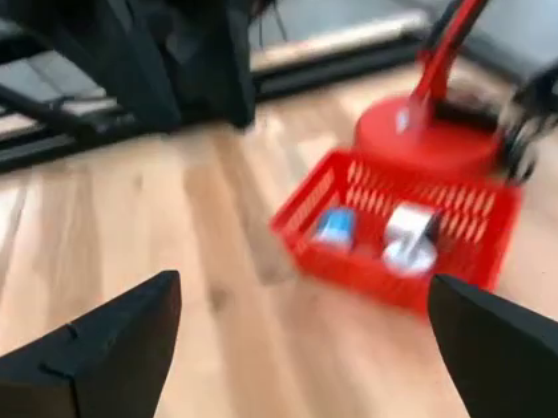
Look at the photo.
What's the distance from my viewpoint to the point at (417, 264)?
about 295 mm
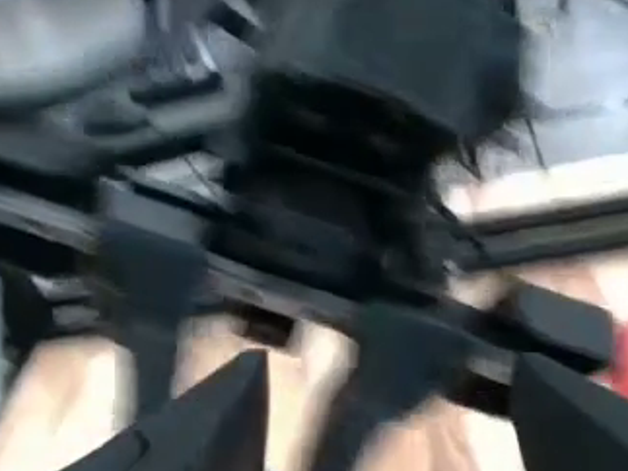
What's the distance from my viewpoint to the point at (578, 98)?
about 3009 mm
